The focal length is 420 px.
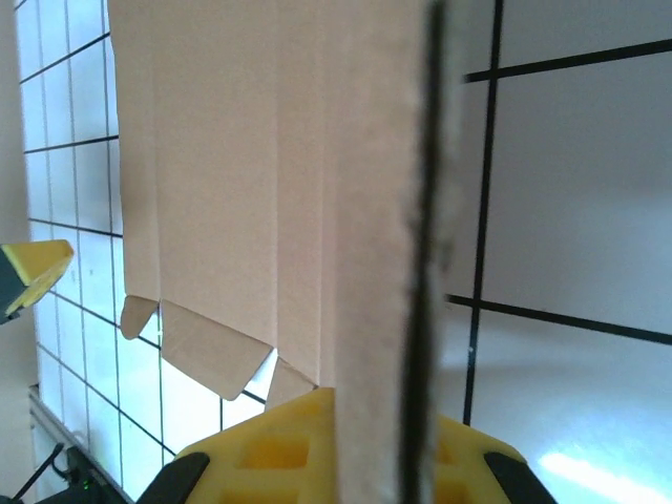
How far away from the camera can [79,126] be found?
0.47m

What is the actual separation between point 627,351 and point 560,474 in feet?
0.20

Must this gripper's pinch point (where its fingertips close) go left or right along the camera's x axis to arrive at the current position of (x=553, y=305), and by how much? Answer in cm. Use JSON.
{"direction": "right", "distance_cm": 8.6}

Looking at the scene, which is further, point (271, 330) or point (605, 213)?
point (271, 330)

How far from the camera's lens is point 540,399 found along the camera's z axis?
174 millimetres

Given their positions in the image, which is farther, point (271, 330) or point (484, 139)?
point (271, 330)

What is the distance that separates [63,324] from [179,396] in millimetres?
311

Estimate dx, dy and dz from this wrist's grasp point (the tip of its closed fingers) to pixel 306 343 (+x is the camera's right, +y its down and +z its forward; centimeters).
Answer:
(-2.1, 2.0, 16.7)

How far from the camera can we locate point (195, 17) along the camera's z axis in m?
0.30

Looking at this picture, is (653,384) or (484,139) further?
(484,139)

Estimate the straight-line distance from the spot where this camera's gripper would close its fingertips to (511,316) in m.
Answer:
0.11

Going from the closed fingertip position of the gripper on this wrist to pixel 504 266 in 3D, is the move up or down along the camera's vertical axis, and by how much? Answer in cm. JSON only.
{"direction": "up", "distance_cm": 3.0}

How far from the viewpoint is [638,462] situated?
0.15 m

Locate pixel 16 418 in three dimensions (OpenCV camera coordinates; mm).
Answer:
(-545, 277, 701)

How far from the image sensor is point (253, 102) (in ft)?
0.87

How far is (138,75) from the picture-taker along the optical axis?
368 millimetres

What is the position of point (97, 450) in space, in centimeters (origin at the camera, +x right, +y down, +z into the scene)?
(-30.7, 25.0, 52.8)

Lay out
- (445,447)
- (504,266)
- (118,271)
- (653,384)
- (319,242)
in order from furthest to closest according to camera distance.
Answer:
(118,271) > (319,242) > (504,266) > (653,384) > (445,447)

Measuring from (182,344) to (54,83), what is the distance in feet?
1.31

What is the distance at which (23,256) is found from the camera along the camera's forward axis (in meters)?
0.31

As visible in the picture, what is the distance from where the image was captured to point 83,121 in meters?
0.47

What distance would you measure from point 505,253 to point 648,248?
5.0cm

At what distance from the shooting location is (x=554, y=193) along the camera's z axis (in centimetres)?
16.3

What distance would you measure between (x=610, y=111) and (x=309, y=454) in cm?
15.8

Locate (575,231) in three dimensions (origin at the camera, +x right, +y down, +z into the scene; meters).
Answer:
(0.093, -0.010, 0.160)

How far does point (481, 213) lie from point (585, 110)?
0.06m

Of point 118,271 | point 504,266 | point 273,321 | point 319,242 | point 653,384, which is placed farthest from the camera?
point 118,271
